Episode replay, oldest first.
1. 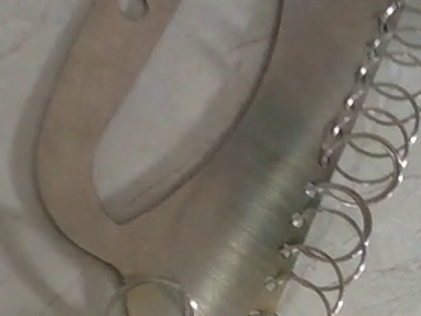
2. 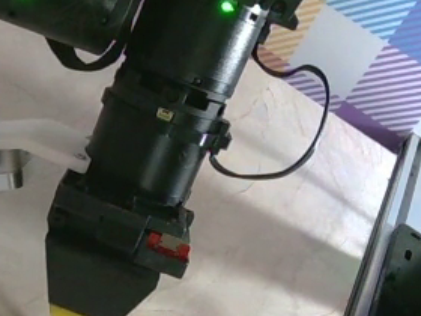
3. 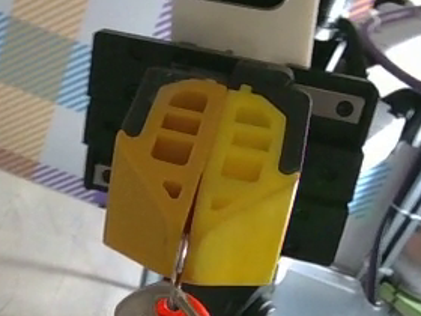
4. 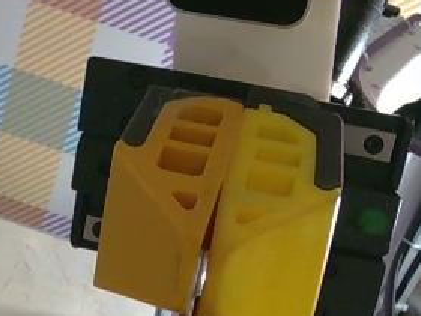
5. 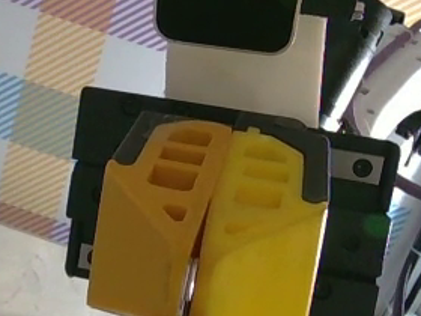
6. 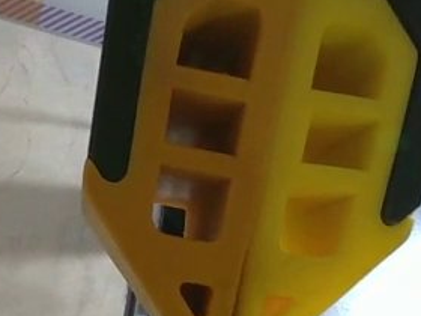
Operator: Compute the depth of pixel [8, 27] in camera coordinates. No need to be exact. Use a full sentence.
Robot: The camera sees pixel [8, 27] at a depth of 0.66 m.
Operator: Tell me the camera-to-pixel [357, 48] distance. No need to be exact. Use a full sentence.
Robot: Pixel [357, 48] lies at roughly 0.09 m from the camera.
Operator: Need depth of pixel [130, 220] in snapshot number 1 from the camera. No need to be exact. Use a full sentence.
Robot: Along the camera's viewing axis, pixel [130, 220] in snapshot number 1 is 0.15 m out.
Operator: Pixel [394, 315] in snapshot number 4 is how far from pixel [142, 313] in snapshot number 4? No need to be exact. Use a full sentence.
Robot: Pixel [394, 315] in snapshot number 4 lies at a distance from pixel [142, 313] in snapshot number 4 of about 0.35 m.
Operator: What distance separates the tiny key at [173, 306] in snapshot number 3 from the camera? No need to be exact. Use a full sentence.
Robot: The tiny key at [173, 306] in snapshot number 3 is at a depth of 0.14 m.
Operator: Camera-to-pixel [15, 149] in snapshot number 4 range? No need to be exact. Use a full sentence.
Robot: Relative to the camera, pixel [15, 149] in snapshot number 4 sits at a depth of 0.77 m.
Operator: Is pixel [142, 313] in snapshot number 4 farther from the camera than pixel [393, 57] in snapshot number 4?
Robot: yes
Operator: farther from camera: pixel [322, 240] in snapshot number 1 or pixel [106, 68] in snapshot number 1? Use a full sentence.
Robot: Comparing pixel [322, 240] in snapshot number 1 with pixel [106, 68] in snapshot number 1, the object at greater depth is pixel [322, 240] in snapshot number 1.
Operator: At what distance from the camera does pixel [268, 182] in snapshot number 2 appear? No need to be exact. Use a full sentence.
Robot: The estimated depth of pixel [268, 182] in snapshot number 2 from the camera is 0.54 m.
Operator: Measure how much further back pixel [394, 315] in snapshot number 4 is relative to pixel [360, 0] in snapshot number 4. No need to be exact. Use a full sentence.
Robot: Pixel [394, 315] in snapshot number 4 sits deeper in the scene than pixel [360, 0] in snapshot number 4, by 0.54 m.
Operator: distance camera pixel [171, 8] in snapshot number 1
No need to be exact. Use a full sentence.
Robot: Pixel [171, 8] in snapshot number 1 appears at a camera distance of 0.16 m.
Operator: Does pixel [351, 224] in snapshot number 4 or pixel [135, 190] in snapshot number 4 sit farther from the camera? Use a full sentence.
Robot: Out of pixel [351, 224] in snapshot number 4 and pixel [135, 190] in snapshot number 4, the one further from the camera is pixel [351, 224] in snapshot number 4.
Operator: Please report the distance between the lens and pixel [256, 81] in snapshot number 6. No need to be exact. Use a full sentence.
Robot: Along the camera's viewing axis, pixel [256, 81] in snapshot number 6 is 0.08 m out.
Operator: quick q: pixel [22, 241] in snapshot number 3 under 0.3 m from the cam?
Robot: no
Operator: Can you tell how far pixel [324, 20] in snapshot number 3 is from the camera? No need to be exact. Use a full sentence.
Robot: The z-distance from the camera to pixel [324, 20] in snapshot number 3 is 0.26 m.
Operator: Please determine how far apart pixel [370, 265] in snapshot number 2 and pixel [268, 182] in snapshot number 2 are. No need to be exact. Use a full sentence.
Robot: A straight line from pixel [370, 265] in snapshot number 2 to pixel [268, 182] in snapshot number 2 would be 0.11 m long.
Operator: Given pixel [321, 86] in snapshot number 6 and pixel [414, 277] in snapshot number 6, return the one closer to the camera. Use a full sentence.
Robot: Of pixel [321, 86] in snapshot number 6 and pixel [414, 277] in snapshot number 6, the lower depth value goes to pixel [321, 86] in snapshot number 6.
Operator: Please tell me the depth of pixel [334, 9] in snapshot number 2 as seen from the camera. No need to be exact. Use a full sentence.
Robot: The distance between the lens and pixel [334, 9] in snapshot number 2 is 0.73 m.
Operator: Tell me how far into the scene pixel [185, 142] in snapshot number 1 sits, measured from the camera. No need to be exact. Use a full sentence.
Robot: Along the camera's viewing axis, pixel [185, 142] in snapshot number 1 is 0.16 m out.
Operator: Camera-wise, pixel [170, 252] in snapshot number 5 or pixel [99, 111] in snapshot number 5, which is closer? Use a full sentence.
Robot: Measured from the camera, the closer of pixel [170, 252] in snapshot number 5 and pixel [99, 111] in snapshot number 5 is pixel [170, 252] in snapshot number 5.
